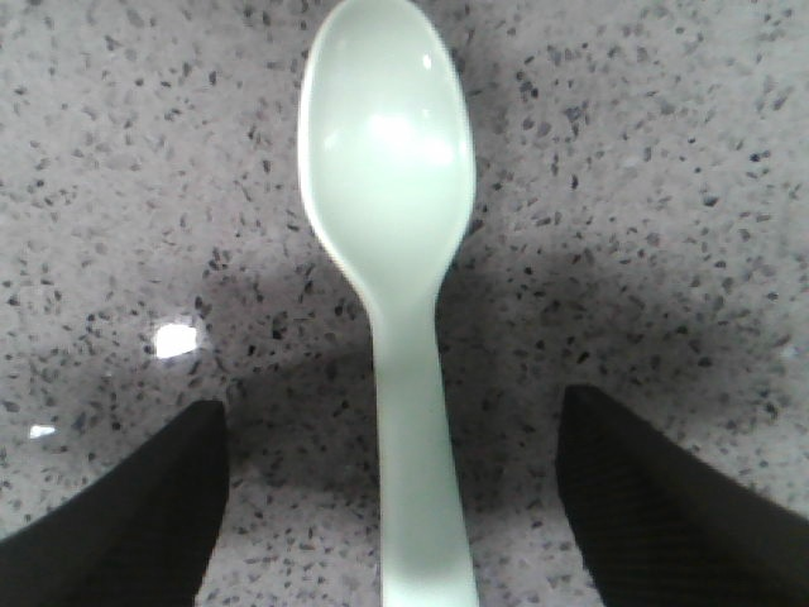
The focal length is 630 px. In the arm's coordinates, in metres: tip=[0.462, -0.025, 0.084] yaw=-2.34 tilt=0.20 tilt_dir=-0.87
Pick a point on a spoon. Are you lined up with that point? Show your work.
Spoon: at (386, 157)
Spot straight below the gripper: (389, 412)
Error right in the picture ≈ -0.002 m
Error up in the picture ≈ 0.052 m
Picture right, in the arm's axes = (cos(yaw), sin(yaw)) = (cos(-2.34), sin(-2.34)) = (-0.696, -0.718)
Picture up, in the arm's axes = (-sin(yaw), cos(yaw)) = (0.718, -0.696)
Move = error right · picture right + error up · picture up = -0.002 · (-0.696, -0.718) + 0.052 · (0.718, -0.696) = (0.039, -0.035) m
Goal = tip + move = (0.462, -0.025) + (0.039, -0.035) = (0.501, -0.060) m
Length of the move = √(0.039² + (-0.035)²) = 0.052 m
Lined up (within 0.02 m)? 0.052 ≥ 0.02, so no
